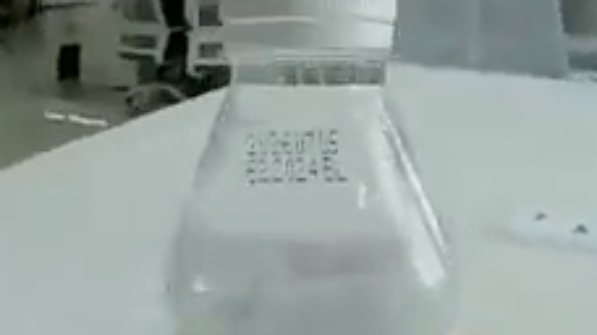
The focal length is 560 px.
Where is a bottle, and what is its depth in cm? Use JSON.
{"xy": [310, 281], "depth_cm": 8.4}
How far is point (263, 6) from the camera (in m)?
0.091
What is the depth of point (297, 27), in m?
0.090
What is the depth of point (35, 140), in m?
2.861
